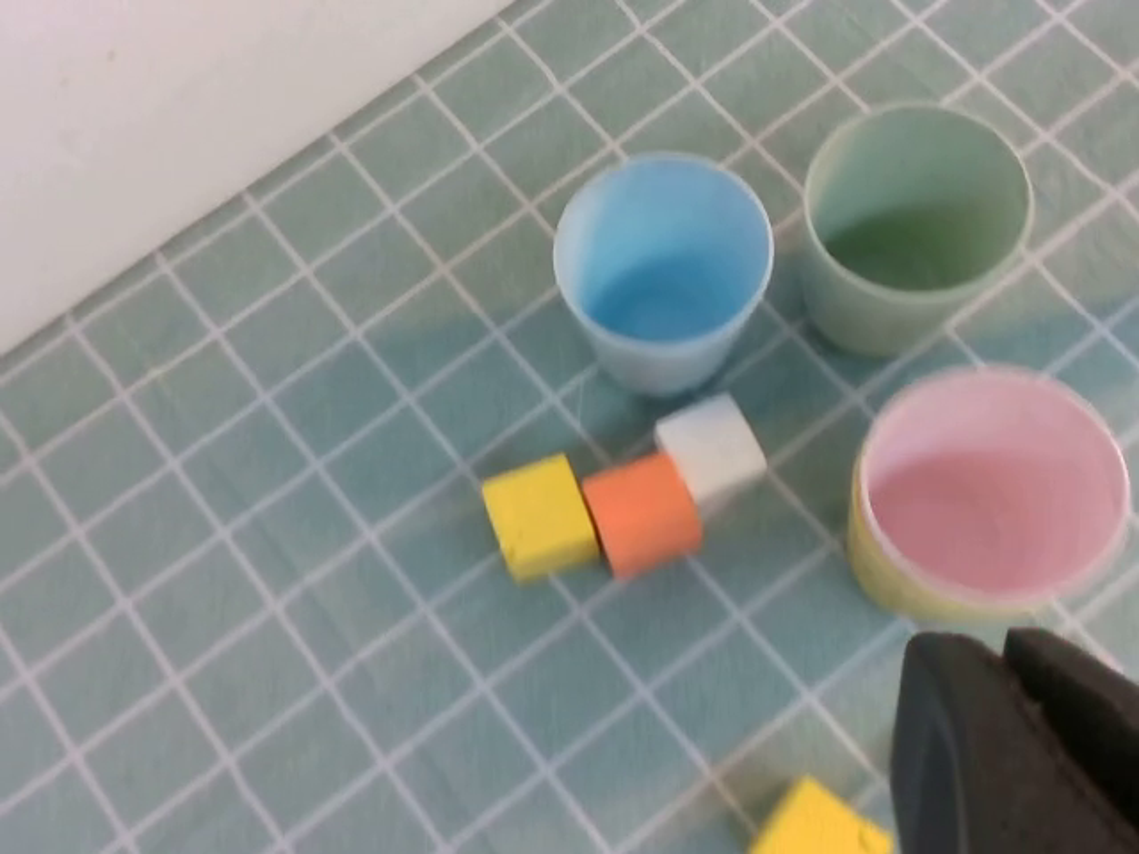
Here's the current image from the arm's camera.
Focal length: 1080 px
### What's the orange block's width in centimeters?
approx. 3.8 centimeters

